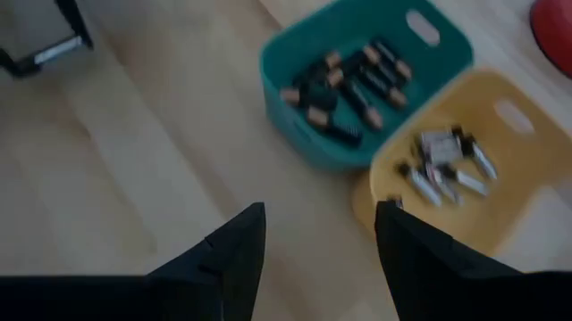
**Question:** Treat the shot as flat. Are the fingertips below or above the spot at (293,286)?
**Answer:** above

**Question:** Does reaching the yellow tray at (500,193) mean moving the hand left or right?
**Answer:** right

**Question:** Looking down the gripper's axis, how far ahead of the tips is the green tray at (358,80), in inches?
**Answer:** 6.8in

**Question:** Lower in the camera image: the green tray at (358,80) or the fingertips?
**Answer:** the fingertips

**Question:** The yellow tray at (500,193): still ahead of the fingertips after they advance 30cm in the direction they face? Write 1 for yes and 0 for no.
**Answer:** 0

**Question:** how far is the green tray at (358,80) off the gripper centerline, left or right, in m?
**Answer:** right by 0.052m

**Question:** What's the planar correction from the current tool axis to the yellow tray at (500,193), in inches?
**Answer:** right by 6.5in; down by 2.1in

